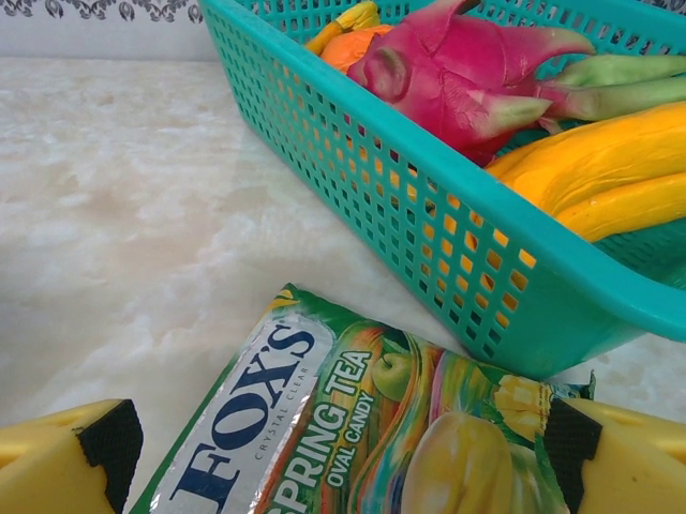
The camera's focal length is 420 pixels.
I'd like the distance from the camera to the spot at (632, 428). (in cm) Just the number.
7.4

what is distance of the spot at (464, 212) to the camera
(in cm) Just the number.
14.2

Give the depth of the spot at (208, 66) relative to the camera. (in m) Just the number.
0.409

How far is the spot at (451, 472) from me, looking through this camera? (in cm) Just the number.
13.3

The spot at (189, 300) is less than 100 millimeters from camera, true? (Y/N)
N

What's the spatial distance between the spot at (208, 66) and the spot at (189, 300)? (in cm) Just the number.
29.2

